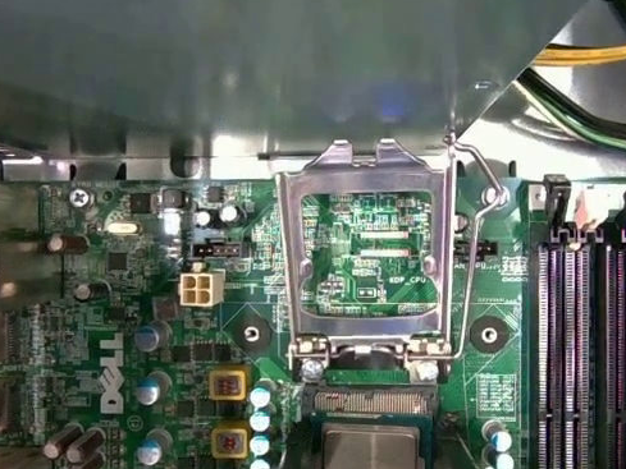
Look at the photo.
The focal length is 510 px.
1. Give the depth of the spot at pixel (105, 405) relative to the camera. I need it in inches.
6.6 in
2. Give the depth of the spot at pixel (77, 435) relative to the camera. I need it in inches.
6.5 in
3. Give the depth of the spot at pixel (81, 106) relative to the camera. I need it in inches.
4.4 in
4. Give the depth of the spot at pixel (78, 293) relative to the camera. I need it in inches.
6.3 in
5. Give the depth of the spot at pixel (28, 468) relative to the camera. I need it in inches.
6.2 in
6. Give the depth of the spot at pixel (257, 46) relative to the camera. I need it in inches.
3.0 in
